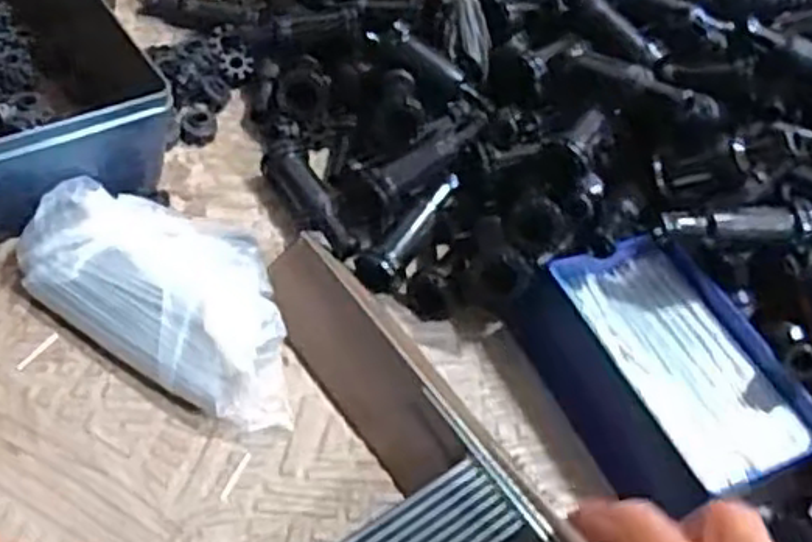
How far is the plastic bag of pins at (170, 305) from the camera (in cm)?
38.2
